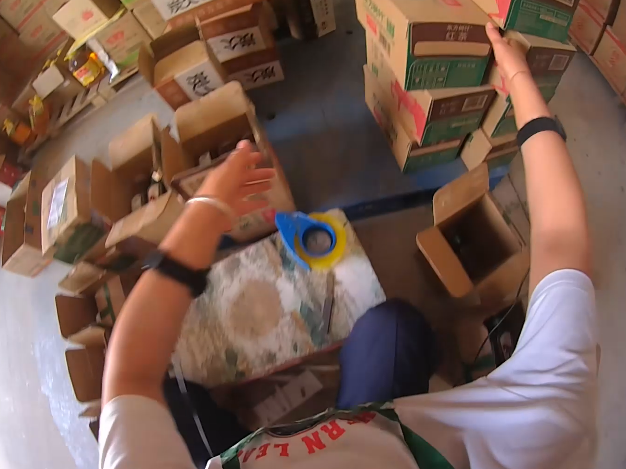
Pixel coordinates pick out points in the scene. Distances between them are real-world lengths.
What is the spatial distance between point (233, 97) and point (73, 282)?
2.306 ft

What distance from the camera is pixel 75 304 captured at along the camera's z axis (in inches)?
25.57

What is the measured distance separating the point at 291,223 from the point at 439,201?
1.093ft

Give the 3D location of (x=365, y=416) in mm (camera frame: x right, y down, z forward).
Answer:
(65, 203, 271)

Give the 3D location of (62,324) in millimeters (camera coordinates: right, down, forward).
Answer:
(-720, 260, 564)

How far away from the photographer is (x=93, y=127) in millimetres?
1374

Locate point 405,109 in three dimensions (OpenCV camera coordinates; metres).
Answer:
(0.229, -0.301, 0.619)

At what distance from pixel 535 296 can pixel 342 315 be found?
0.47 meters

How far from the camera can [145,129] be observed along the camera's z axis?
572 mm

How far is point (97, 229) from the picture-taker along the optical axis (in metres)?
0.58

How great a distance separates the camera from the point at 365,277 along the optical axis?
2.151 ft

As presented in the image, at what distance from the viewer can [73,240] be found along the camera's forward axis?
0.53m

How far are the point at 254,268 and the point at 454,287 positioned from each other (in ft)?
1.53

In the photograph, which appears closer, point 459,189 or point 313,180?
point 459,189

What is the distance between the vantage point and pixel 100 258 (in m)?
0.63

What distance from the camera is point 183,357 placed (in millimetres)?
648

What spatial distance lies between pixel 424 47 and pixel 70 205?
83.1cm

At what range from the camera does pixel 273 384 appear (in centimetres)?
79.8

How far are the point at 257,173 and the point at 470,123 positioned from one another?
548 millimetres
